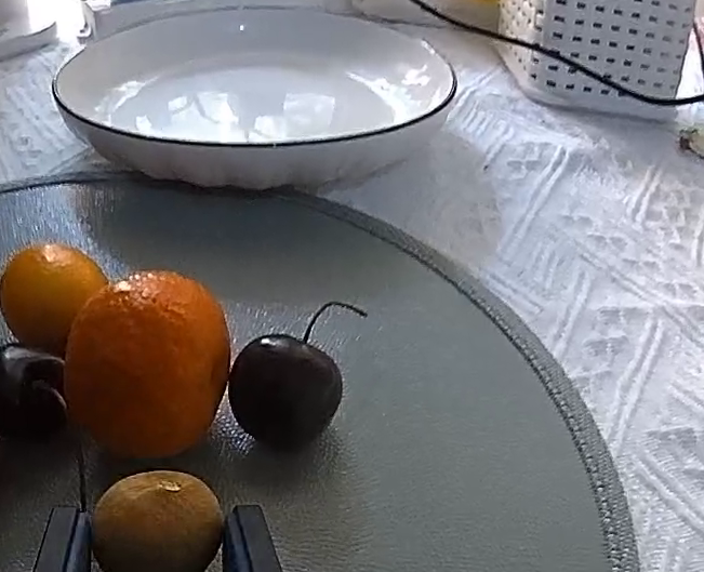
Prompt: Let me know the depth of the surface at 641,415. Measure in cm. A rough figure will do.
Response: around 19 cm

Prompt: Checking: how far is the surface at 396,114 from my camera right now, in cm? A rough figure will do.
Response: around 29 cm

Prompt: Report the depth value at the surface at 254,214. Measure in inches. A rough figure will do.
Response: around 10 in

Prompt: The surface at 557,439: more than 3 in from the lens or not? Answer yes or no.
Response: yes

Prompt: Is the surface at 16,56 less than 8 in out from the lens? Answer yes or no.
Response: no

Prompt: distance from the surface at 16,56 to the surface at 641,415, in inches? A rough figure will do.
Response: around 15 in

